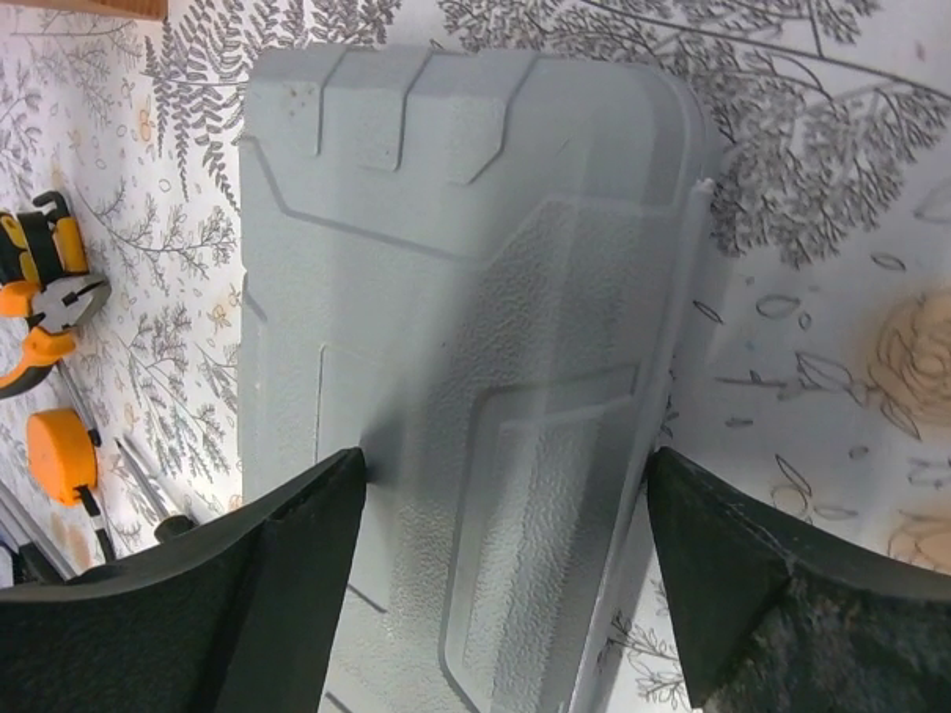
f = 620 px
1. In the camera image, with column numbers increasing rightward, does the pliers at pixel (x=54, y=310) have a smaller or larger column number than the gripper?
smaller
2. Looking at a transparency of this image from the side where it reads correctly, is the pliers at pixel (x=54, y=310) to the left or right?
left
